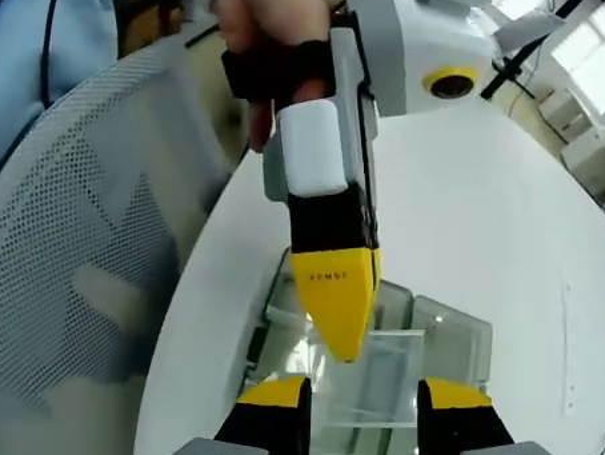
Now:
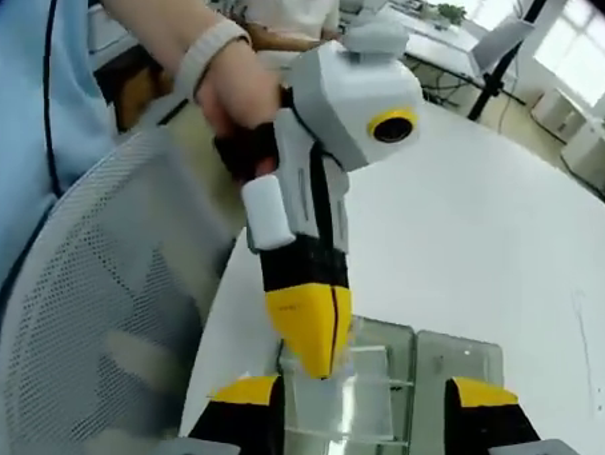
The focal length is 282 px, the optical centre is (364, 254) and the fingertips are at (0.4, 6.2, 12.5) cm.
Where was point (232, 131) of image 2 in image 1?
[260, 45]
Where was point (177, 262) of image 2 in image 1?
[163, 191]
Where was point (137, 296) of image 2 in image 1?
[116, 225]
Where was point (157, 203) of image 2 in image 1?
[153, 124]
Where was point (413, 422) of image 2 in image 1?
[401, 393]
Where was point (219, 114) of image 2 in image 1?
[244, 23]
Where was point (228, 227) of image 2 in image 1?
[224, 161]
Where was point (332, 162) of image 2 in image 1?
[370, 103]
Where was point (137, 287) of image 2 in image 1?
[117, 214]
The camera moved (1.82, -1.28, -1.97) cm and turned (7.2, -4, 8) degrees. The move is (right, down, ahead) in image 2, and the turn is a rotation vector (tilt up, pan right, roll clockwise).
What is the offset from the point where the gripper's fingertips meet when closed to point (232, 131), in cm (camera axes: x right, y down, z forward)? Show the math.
In image 1: (260, 45)
Lens distortion: too large to triangulate
Depth: about 15.3 cm
Right of the camera: about -8.4 cm
Down from the camera: about -7.8 cm
From the fingertips = (right, down, depth) - fingertips = (-8.4, -7.8, 15.3) - (0.4, 6.2, 12.5) = (-8.8, -14.0, 2.8) cm
Between the fingers? no
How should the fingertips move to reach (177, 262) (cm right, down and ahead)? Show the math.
In image 1: (163, 191)
Lens distortion: too large to triangulate
Depth: about 24.3 cm
Right of the camera: about -19.1 cm
Down from the camera: about 0.8 cm
From the fingertips = (right, down, depth) - fingertips = (-19.1, 0.8, 24.3) - (0.4, 6.2, 12.5) = (-19.5, -5.4, 11.8) cm
Between the fingers? no
